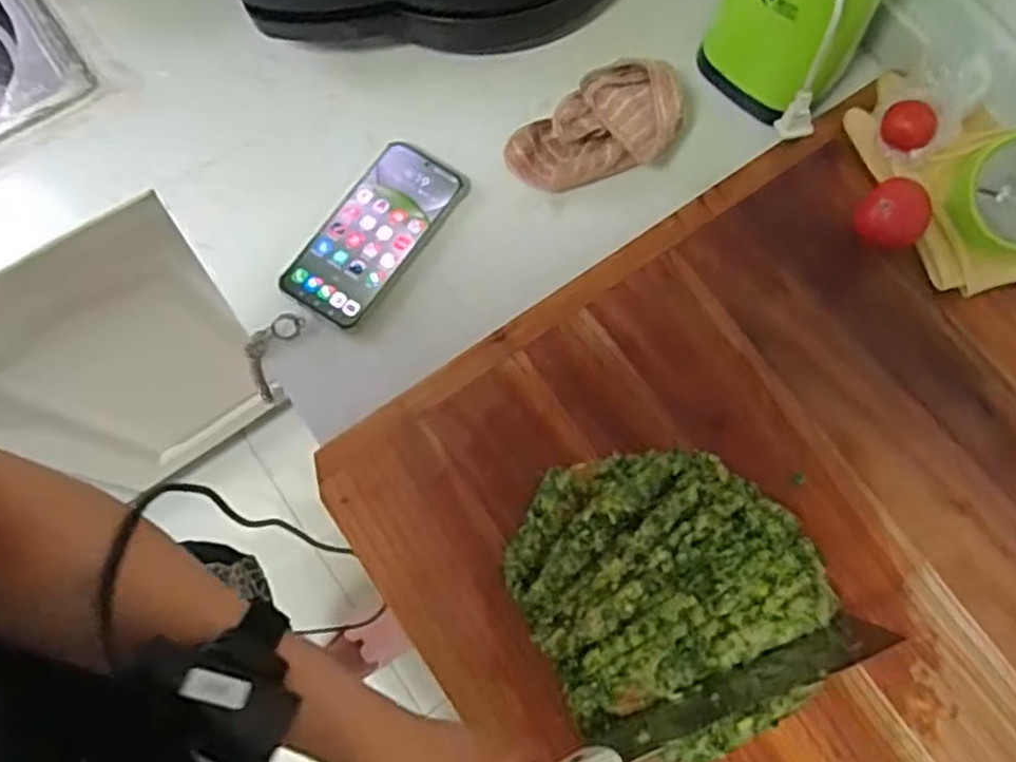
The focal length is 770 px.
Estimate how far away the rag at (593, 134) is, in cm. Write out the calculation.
Edges: (503, 157), (684, 97)
Real size across the line of sight ≈ 15.7 cm
Apparent size = √((684 − 503)² + (157 − 97)²) = 191 px
Distance from the camera = focal length × real size ÷ apparent size = 770 × 15.7 ÷ 191 = 63.3 cm
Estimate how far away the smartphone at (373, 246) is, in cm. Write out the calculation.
Edges: (435, 158), (312, 311)
Real size across the line of sight ≈ 15.8 cm
Apparent size = √((435 − 312)² + (311 − 158)²) = 196 px
Distance from the camera = focal length × real size ÷ apparent size = 770 × 15.8 ÷ 196 = 62.1 cm
